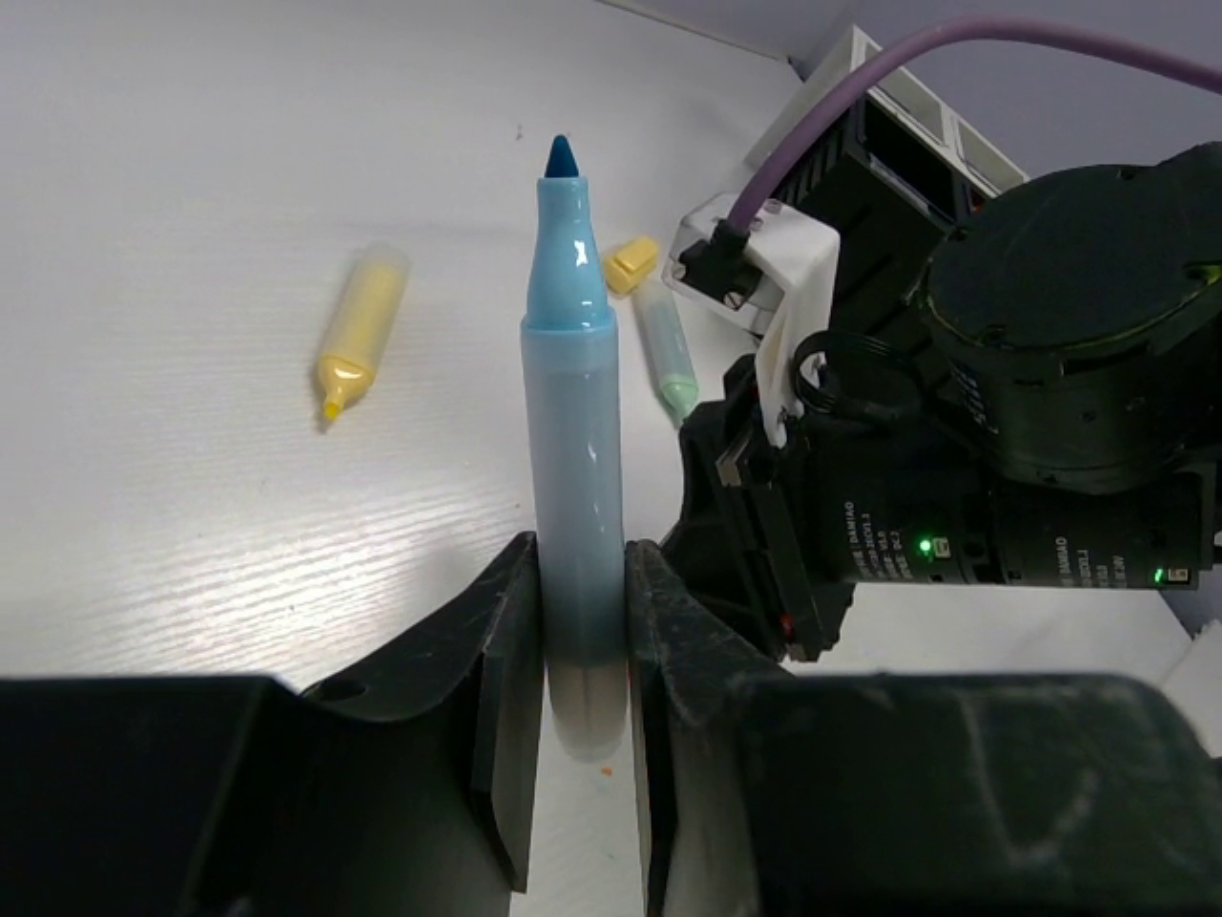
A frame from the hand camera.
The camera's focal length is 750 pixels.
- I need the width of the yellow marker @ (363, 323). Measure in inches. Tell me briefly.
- A grasp on the yellow marker @ (363, 323) requires a jaw opening of about 0.9 in.
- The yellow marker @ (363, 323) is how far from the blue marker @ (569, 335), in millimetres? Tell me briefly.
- The distance of the blue marker @ (569, 335) from the yellow marker @ (363, 323) is about 242 mm.
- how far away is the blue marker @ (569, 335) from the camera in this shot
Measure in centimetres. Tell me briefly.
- The distance between the lens and the blue marker @ (569, 335) is 10.4 cm.
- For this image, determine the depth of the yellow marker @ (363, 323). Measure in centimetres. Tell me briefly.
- The yellow marker @ (363, 323) is at a depth of 31.9 cm.
